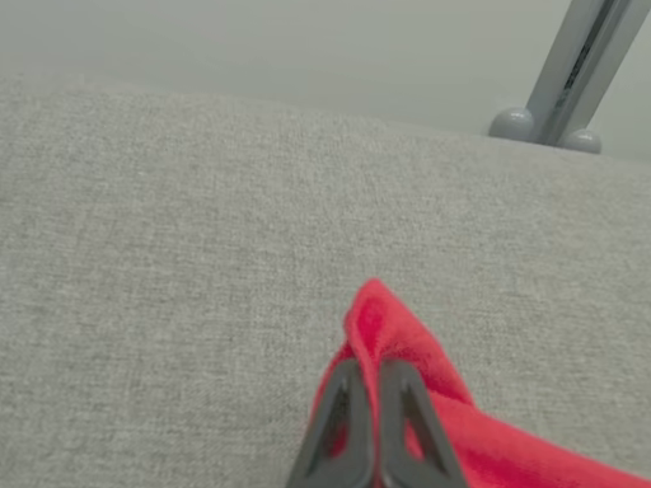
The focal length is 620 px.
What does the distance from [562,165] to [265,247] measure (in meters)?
0.161

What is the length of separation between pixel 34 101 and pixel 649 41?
507mm

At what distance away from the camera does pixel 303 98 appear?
1.963ft

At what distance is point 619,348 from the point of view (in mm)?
170

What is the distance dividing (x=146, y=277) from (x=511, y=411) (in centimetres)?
9.9

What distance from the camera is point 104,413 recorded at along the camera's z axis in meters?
0.131

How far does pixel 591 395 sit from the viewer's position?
15.4 cm

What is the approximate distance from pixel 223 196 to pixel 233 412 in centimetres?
8.6

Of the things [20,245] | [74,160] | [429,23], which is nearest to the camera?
[20,245]

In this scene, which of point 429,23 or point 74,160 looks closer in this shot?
point 74,160

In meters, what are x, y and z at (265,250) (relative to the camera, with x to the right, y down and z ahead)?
(-0.017, 0.002, 0.182)

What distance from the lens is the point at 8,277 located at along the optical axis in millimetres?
159

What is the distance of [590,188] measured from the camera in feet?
0.857

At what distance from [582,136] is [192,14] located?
368 millimetres

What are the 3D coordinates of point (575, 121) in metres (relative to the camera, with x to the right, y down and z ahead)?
(0.240, -0.118, 0.594)

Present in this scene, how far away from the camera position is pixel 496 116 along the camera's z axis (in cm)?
60.5

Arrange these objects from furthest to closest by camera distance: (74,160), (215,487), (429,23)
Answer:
(429,23)
(74,160)
(215,487)

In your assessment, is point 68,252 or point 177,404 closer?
point 177,404

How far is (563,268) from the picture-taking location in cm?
20.0

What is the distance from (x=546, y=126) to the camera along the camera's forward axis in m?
0.612

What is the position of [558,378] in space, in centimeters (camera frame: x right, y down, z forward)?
(6.2, 3.5, 15.7)

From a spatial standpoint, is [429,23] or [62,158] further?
[429,23]

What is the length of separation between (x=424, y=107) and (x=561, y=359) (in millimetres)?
466
